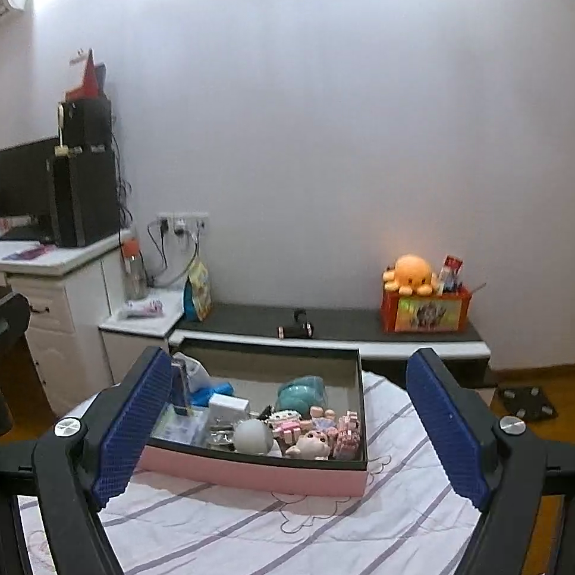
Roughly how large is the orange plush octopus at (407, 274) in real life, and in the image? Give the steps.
Real span: about 19.9 cm
Edges: (383, 274), (436, 275)
Span in the image = sqrt((436 - 383)^2 + (275 - 274)^2) = 53 px
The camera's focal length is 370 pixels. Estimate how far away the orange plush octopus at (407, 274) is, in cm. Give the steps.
Distance from the camera = focal length * real span / span in the image = 370 * 19.9 / 53 = 138.9 cm
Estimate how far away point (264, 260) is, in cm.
152.5
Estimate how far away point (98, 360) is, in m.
1.269
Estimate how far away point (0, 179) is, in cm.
140.5
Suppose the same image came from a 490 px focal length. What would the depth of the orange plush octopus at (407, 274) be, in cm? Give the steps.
Distance from the camera = focal length * real span / span in the image = 490 * 19.9 / 53 = 184.0 cm
